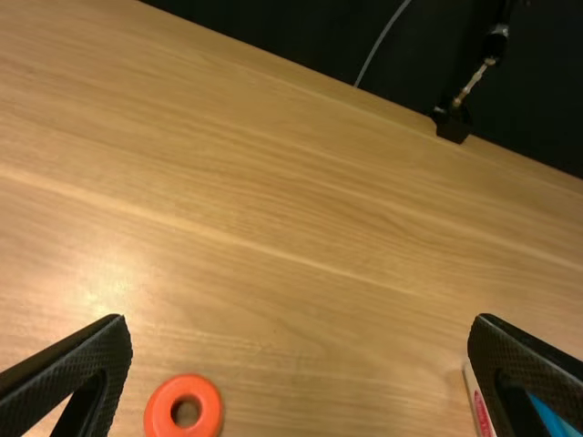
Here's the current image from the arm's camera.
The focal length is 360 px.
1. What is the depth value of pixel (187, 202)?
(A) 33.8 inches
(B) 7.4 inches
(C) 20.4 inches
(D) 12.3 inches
D
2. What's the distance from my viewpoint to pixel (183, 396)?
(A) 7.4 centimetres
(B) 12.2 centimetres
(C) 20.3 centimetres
C
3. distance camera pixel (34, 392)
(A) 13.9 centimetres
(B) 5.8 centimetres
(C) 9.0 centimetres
B
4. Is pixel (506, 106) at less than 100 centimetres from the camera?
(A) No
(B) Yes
B
